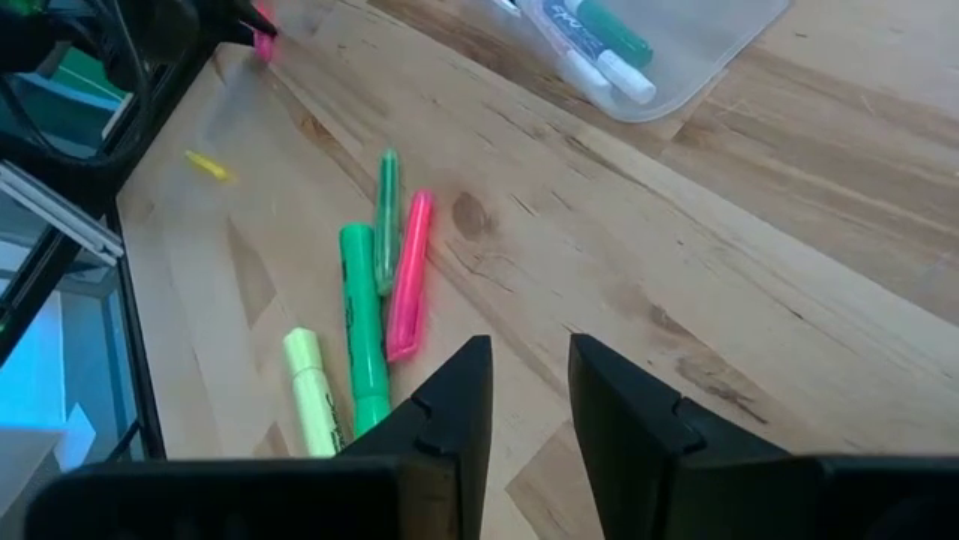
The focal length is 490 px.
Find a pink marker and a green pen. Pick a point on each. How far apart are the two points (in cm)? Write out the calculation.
Pink marker: at (408, 308), depth ≈ 22.6 cm
Green pen: at (361, 299), depth ≈ 23.4 cm
Gap in the image plane ≈ 2.4 cm
Depth gap = 23.4 − 22.6 = 0.8 cm
Total distance = √(gap in the image plane² + depth gap²) = √(2.4² + 0.8²) = 2.5 cm
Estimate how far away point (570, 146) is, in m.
0.214
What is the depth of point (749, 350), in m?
0.151
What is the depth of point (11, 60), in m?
0.298
